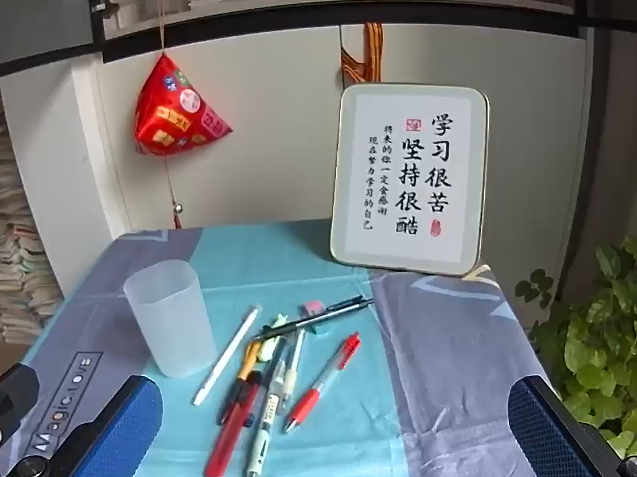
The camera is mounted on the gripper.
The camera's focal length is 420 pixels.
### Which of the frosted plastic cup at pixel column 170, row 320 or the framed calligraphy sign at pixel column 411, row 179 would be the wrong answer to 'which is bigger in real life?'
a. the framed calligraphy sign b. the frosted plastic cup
b

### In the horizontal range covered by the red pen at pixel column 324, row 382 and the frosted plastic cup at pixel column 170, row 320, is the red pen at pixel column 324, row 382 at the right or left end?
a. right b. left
a

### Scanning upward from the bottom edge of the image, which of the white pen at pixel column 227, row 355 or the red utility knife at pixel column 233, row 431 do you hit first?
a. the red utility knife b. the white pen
a

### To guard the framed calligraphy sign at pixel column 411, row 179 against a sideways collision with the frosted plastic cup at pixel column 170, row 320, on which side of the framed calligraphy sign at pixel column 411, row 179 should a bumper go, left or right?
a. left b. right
a

